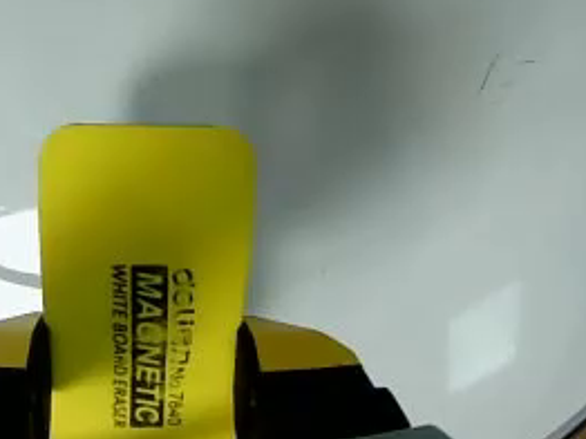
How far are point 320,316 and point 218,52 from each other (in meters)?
0.115

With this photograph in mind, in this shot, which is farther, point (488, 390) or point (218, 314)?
point (488, 390)

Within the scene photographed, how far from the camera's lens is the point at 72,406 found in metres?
0.098

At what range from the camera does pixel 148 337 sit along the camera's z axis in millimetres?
104

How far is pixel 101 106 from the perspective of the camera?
0.156m

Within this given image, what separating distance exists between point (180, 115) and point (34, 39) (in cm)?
6.2

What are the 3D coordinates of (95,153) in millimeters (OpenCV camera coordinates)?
(-40, -13, 89)

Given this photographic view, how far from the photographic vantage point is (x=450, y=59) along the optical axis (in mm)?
196

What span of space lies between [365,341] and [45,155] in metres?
0.165

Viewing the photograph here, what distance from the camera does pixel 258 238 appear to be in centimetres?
18.4

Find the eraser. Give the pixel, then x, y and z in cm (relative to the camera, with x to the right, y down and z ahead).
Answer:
(142,287), at (-3.2, 1.6, 10.0)

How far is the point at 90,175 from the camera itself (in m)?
0.090

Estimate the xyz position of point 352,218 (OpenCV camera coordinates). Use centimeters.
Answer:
(2.5, 0.0, 19.4)

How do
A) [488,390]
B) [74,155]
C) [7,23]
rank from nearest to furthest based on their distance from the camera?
[74,155] → [7,23] → [488,390]

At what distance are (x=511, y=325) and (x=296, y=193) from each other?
15.3 centimetres

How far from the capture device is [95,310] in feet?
0.315

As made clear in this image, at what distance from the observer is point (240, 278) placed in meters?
0.109

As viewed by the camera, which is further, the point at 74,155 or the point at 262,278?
the point at 262,278
